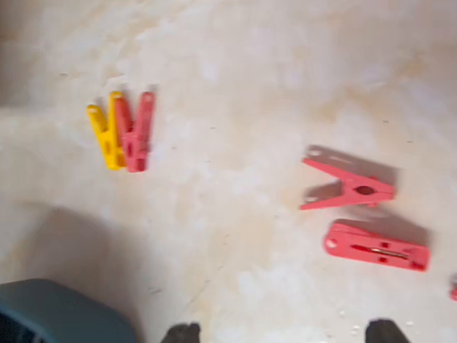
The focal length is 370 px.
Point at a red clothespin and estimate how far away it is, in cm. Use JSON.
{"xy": [349, 241], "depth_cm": 20.7}
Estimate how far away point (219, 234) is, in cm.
25.3
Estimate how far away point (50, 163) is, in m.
0.32
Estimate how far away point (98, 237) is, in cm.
29.3
